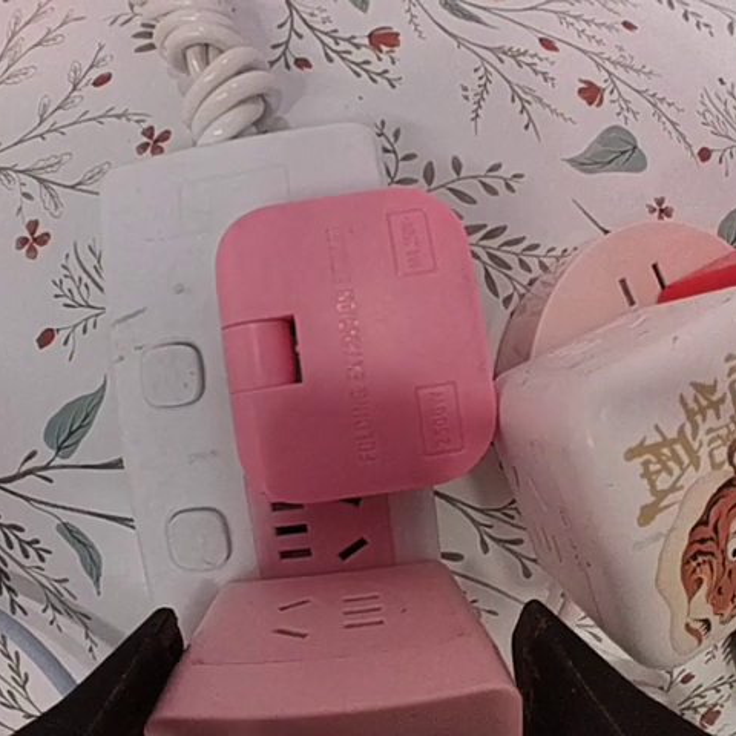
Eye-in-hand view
- After rotating this photo by 180 degrees, is the white power strip at (170, 206) to the right or left of the pink adapter at (361, 368)?
- right
- If the white power strip at (170, 206) is tapped gently on its right side as the camera sees it, so it shifts a bit, are the pink adapter at (361, 368) and the white power strip at (170, 206) further apart or closer together afterwards?
- further apart
